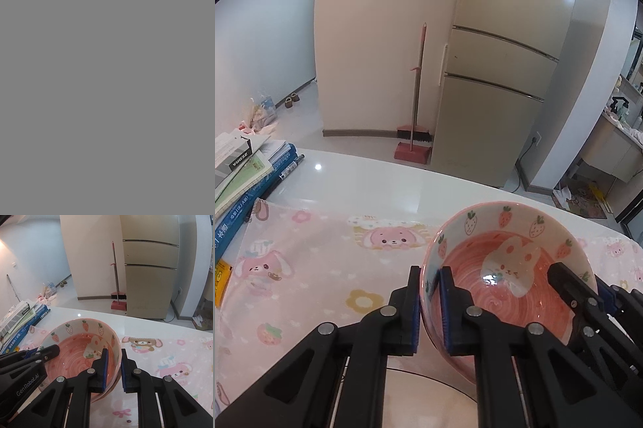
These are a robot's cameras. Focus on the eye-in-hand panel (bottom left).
Along the camera's viewing axis, the pink cartoon tablecloth @ 187,354 is 16.8 centimetres out.
In this image, the depth of the pink bowl @ 74,359 is roughly 14.8 centimetres.
Depth-wise, the surface at 106,239 exceeds the surface at 114,345 by 89.1 centimetres.
Of the surface at 142,304 and the surface at 97,354, nearest the camera position is the surface at 97,354.
The camera is separated from the surface at 66,272 by 299.5 centimetres.
Between the surface at 95,314 and the surface at 58,370, the greater distance from the camera belongs to the surface at 95,314.
